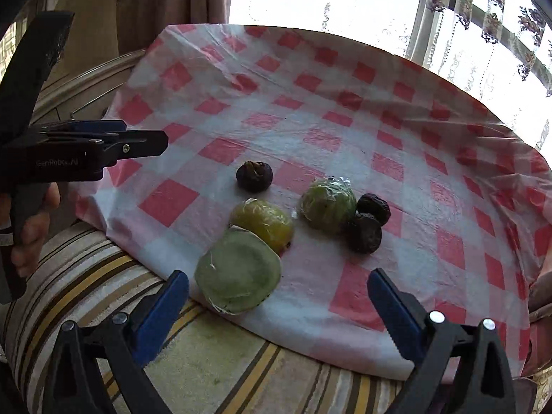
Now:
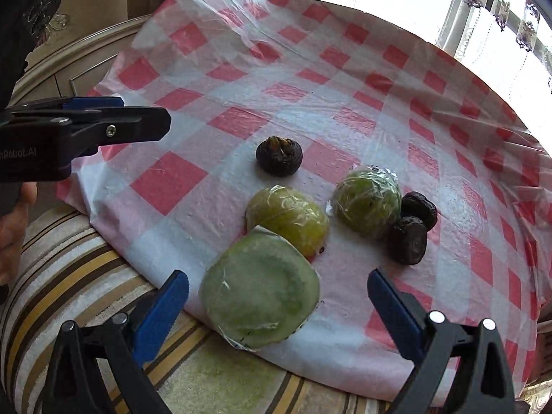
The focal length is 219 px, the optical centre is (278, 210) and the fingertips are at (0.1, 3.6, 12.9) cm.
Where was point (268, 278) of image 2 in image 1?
[242, 260]
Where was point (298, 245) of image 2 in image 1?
[266, 239]
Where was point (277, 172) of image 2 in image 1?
[252, 189]
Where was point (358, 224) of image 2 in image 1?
[318, 223]
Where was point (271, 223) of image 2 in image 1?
[246, 225]
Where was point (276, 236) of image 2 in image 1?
[247, 232]
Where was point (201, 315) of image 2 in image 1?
[197, 295]
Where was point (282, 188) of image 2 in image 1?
[254, 200]
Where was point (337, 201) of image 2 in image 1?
[300, 207]
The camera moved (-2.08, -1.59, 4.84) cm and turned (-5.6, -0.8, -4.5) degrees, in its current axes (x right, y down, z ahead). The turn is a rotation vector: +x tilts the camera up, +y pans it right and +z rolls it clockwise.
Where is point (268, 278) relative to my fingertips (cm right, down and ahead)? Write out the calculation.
In image 1: (242, 260)
Lens distortion: small
Corrected for the turn = (242, 260) rotated by (5.6, 0.8, 4.5) degrees = (243, 235)
Shift in y = 235 - 278 = -43 px
Pixels from centre = 235 - 210 = 25 px
Depth = (focal length * move down - pixels from centre * move ahead) / shift = (219 * (-1.59) - 25 * 4.84) / (-43) = (-348.21 - 121) / (-43) = -469.21 / (-43) = 10.9 cm
Right of the camera = (x - centre x) * depth / focal length = (268 - 278) * 10.9 / 219 = -0.5 cm
Down from the camera = (y - centre y) * depth / focal length = (278 - 210) * 10.9 / 219 = 3.4 cm
From the fingertips = (right, down, depth) - fingertips = (-0.5, 3.4, 10.9) - (0.1, 3.6, 12.9) = (-0.6, -0.2, -2.0) cm
Would closing now pinch that exact spot? yes
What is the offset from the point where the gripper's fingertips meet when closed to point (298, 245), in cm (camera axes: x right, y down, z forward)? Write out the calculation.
In image 1: (266, 239)
Lens distortion: small
Corrected for the turn = (266, 239) rotated by (5.6, 0.8, 4.5) degrees = (268, 217)
Shift in x = 268 - 298 = -30 px
Pixels from centre = 268 - 278 = -10 px
Depth = (focal length * move right - pixels from centre * move ahead) / shift = (219 * (-2.08) - (-10) * 4.84) / (-30) = (-455.52 - (-48.4)) / (-30) = -407.12 / (-30) = 13.6 cm
Right of the camera = (x - centre x) * depth / focal length = (298 - 278) * 13.6 / 219 = 1.2 cm
Down from the camera = (y - centre y) * depth / focal length = (245 - 210) * 13.6 / 219 = 2.2 cm
From the fingertips = (right, down, depth) - fingertips = (1.2, 2.2, 13.6) - (0.1, 3.6, 12.9) = (1.1, -1.4, 0.7) cm
Would closing now pinch that exact spot? maybe
